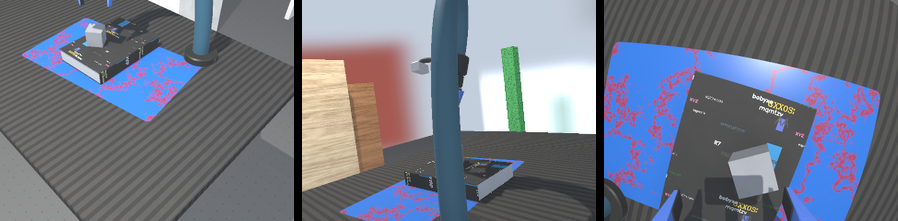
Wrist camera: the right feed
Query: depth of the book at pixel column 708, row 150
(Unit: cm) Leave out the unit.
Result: 24.9
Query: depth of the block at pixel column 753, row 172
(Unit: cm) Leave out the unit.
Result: 20.5
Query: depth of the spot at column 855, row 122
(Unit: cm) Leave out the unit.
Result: 27.8
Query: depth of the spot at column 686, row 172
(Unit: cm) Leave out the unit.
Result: 25.1
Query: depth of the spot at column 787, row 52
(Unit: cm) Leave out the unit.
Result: 27.8
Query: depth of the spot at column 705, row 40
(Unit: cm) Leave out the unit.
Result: 28.1
